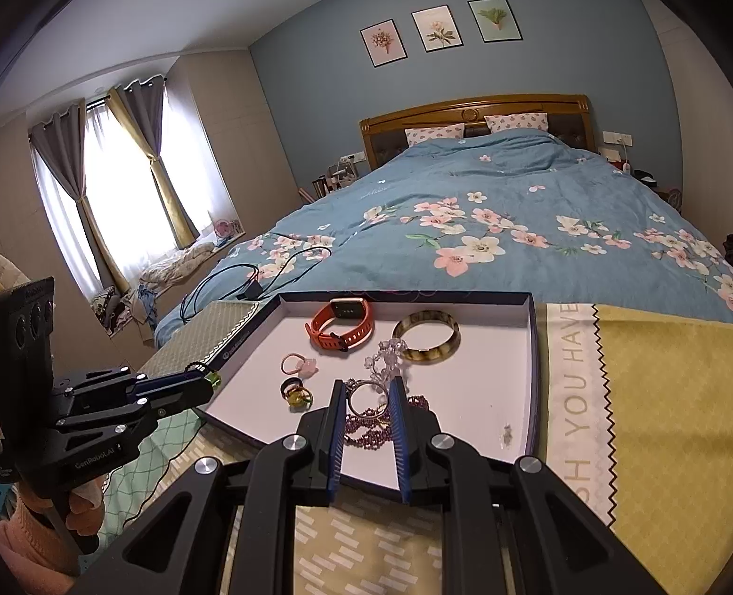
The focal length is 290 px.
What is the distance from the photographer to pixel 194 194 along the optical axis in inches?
87.42

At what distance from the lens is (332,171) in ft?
8.28

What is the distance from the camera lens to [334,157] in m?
2.49

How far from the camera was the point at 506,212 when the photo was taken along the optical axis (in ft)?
2.31

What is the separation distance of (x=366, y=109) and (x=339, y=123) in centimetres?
29.2

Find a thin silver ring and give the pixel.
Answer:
[367,400]

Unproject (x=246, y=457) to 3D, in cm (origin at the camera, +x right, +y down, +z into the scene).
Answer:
(-10.0, 13.1, 19.8)

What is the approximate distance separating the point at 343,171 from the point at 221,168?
1088mm

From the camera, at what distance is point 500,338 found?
236 mm

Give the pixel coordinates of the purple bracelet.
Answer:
[369, 427]

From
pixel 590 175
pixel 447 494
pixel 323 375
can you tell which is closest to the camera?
pixel 447 494

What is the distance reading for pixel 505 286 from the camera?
1.359 ft

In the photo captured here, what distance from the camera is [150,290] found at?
1711mm

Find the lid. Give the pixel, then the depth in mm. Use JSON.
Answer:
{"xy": [534, 368], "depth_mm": 172}

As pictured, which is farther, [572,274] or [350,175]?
[350,175]

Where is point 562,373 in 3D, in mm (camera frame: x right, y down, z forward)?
(154, 57, 184)

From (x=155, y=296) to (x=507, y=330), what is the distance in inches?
87.06

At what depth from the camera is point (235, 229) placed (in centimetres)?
240.8

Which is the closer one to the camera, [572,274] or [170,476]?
[170,476]

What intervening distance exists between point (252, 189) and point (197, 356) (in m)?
2.45

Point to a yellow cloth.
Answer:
[671, 392]
